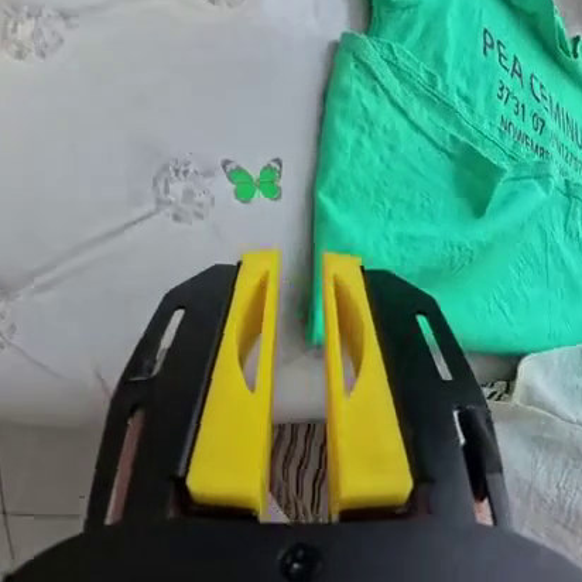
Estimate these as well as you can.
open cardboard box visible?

nope

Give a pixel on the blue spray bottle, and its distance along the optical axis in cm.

not in the image

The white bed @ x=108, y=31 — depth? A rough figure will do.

about 18 centimeters

